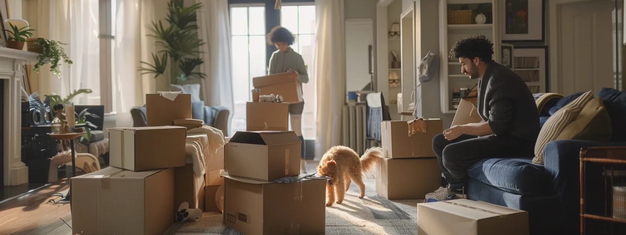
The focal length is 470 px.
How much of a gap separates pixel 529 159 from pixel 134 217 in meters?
1.99

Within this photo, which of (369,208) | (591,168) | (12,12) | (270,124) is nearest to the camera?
(591,168)

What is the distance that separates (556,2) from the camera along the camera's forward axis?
14.6ft

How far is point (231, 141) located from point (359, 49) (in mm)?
3823

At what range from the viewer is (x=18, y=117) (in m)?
4.10

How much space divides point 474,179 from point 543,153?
0.51m

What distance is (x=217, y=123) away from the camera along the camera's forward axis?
17.0ft

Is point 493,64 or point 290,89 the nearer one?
point 493,64

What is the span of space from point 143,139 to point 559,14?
3963mm

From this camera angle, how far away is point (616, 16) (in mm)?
4398

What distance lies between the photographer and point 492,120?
2538 mm

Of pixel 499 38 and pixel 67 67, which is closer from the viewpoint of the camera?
pixel 499 38

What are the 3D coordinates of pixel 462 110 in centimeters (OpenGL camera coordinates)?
(104, 5, -324)

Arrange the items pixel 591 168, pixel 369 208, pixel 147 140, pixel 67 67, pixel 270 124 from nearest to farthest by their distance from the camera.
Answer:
pixel 591 168 < pixel 147 140 < pixel 369 208 < pixel 270 124 < pixel 67 67

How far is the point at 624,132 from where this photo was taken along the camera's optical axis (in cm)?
229

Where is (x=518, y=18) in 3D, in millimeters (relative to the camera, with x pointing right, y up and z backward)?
(1946, 936, -4433)

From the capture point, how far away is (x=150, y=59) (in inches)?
234

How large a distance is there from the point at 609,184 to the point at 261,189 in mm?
1519

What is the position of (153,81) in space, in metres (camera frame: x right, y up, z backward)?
(-2.01, 0.46, -5.97)

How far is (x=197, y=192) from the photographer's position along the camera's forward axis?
9.13 ft

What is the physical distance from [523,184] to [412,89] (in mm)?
3263

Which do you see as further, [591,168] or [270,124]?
[270,124]

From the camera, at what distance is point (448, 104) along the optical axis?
4.36m
